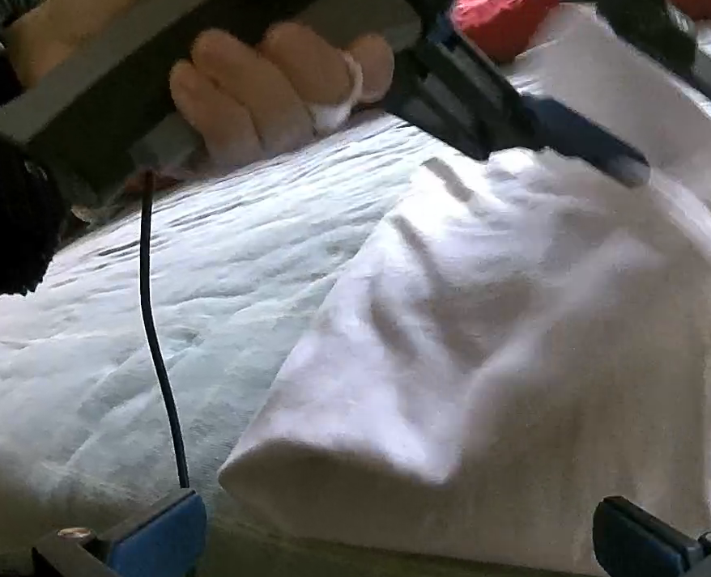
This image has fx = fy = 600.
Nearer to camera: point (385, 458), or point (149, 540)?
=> Point (149, 540)
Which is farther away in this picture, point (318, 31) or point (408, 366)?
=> Point (408, 366)
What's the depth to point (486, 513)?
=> 171 millimetres
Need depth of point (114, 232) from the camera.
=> 1066 millimetres
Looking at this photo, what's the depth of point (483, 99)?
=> 218 millimetres
